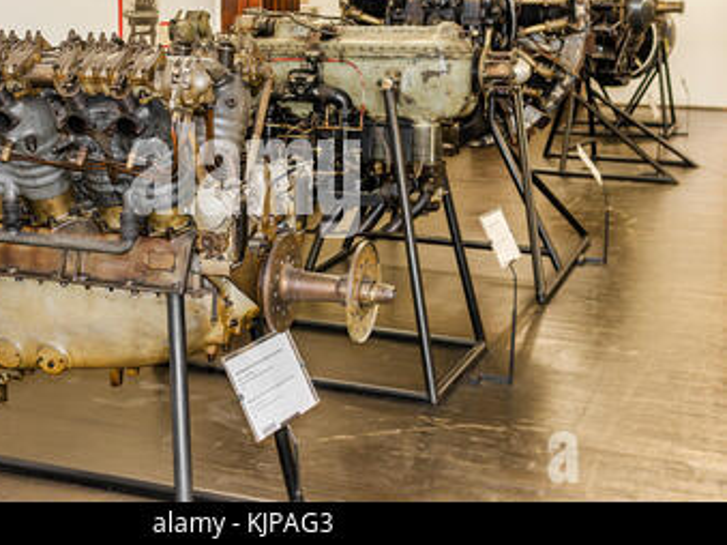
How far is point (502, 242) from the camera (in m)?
4.328
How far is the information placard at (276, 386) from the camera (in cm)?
259.6
